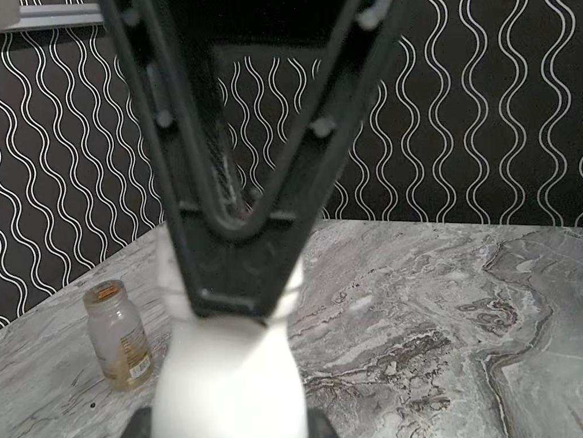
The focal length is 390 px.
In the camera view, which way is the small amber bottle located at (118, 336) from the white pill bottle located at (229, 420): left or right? Left.
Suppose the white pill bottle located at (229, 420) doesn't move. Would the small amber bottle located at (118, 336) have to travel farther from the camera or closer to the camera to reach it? Closer.
